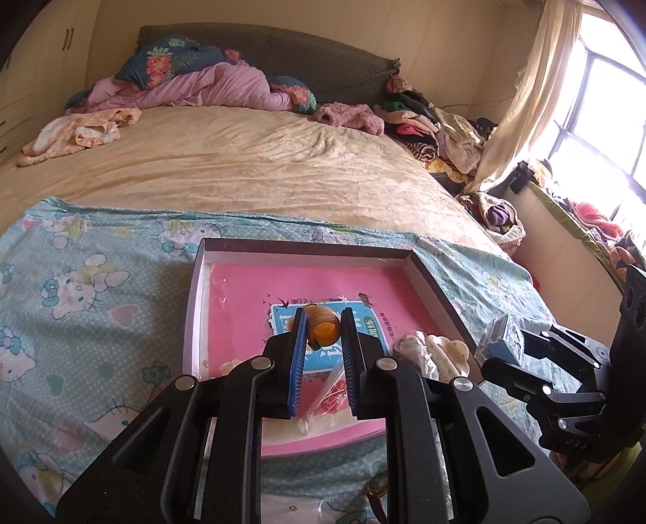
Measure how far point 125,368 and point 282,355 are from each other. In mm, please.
approximately 190mm
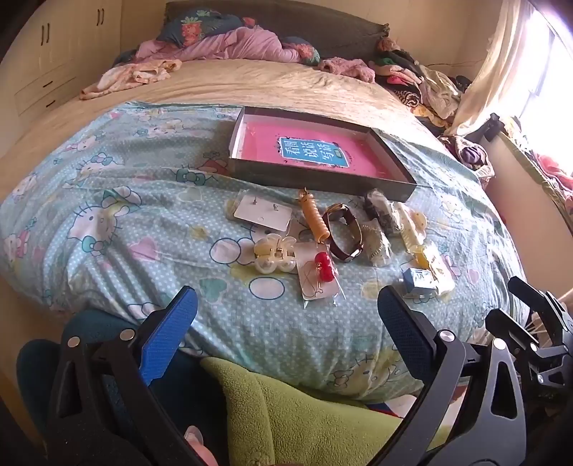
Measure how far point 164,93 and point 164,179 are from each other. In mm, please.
approximately 523mm
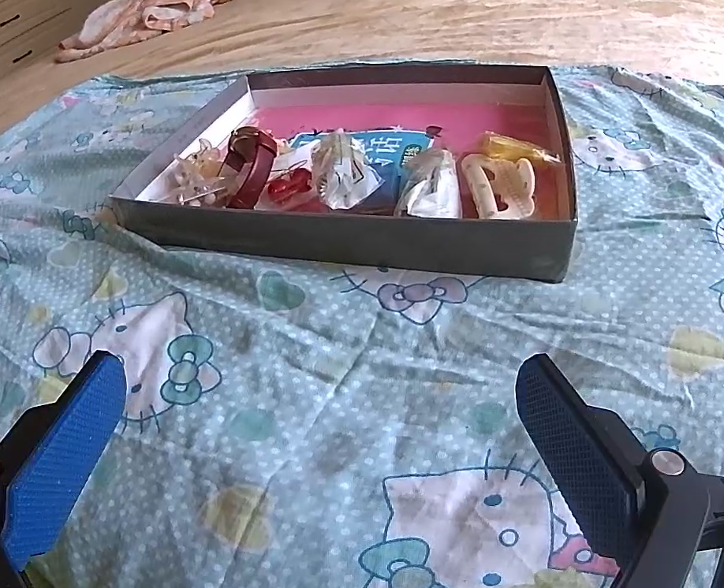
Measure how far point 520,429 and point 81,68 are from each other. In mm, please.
approximately 1081mm
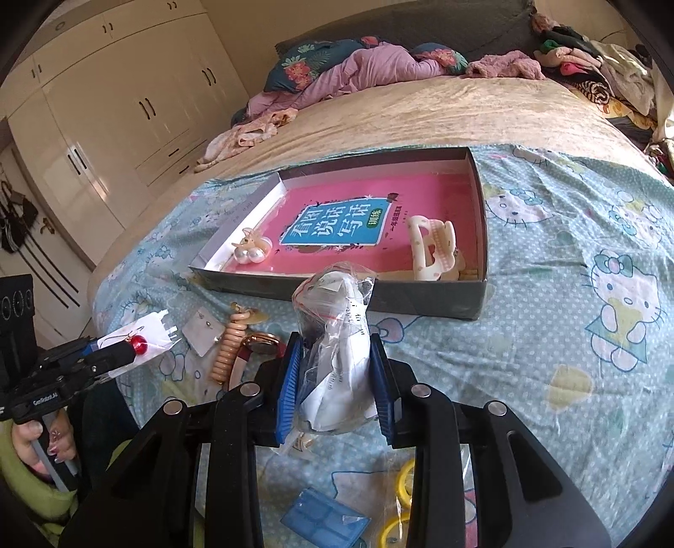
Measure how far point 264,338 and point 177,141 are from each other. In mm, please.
approximately 2519mm
